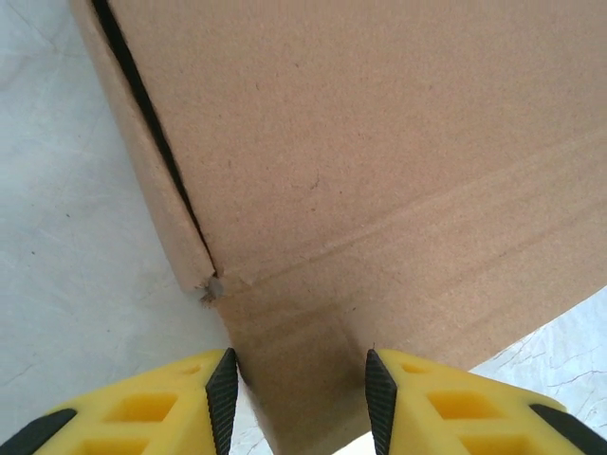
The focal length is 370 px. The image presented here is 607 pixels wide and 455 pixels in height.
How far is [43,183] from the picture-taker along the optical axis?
0.121 meters

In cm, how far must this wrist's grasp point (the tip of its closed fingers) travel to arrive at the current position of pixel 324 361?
0.8

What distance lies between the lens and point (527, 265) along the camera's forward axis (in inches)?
4.71

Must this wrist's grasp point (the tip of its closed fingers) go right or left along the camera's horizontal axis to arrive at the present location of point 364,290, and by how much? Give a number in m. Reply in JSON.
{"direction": "right", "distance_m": 0.018}

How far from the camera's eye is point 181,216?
0.327 feet

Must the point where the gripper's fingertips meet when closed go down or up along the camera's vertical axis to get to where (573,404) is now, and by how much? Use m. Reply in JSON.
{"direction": "down", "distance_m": 0.044}

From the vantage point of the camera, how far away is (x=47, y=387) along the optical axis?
0.113 m

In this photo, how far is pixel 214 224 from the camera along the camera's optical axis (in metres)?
0.101

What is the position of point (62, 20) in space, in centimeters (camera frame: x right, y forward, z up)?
(-8.4, 13.1, 7.4)

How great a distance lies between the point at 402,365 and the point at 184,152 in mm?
78

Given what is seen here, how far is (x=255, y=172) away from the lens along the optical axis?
108 mm

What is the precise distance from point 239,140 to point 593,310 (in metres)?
0.186

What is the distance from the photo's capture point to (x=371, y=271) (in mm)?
108

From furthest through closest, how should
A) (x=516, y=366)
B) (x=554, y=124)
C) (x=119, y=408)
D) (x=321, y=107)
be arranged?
(x=516, y=366) > (x=554, y=124) > (x=321, y=107) > (x=119, y=408)

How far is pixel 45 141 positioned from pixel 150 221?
0.142 feet

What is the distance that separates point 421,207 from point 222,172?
63 millimetres

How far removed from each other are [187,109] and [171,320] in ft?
0.227

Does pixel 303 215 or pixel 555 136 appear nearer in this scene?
pixel 303 215

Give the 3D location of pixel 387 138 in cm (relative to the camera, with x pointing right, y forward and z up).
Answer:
(2.9, 12.3, 3.0)

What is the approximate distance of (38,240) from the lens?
119mm

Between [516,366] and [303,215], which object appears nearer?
[303,215]

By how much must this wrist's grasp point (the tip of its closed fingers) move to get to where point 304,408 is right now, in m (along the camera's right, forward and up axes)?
(0.001, 0.003, -0.011)

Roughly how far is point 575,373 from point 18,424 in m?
0.219

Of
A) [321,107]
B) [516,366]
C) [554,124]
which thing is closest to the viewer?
[321,107]

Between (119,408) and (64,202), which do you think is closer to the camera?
(119,408)

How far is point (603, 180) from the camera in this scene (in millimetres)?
137

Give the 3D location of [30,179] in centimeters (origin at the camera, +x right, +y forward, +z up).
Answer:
(-8.7, 12.1, 1.6)
